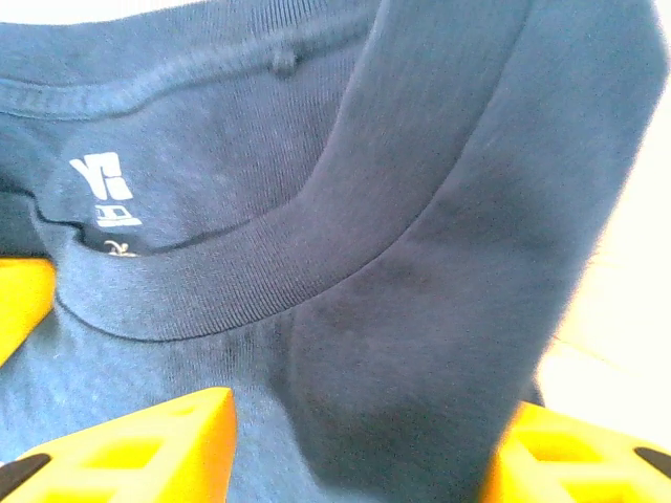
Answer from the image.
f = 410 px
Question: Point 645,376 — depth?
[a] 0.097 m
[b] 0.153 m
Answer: a

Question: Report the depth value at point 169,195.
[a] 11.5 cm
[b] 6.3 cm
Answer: a

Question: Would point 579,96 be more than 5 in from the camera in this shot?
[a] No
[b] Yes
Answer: a

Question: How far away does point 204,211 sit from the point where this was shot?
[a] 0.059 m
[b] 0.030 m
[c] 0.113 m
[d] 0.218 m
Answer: c

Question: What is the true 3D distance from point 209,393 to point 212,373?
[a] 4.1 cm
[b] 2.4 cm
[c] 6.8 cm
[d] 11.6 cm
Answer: b

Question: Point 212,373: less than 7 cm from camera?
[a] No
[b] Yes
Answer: a

